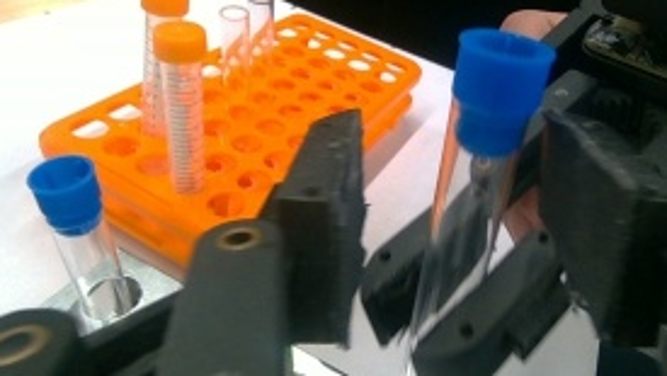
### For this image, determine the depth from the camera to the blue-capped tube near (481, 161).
0.089m

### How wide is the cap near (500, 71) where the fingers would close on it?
0.014m

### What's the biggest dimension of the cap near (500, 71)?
0.022m

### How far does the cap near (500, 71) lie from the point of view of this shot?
0.082m

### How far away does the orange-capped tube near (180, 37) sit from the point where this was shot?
0.210m

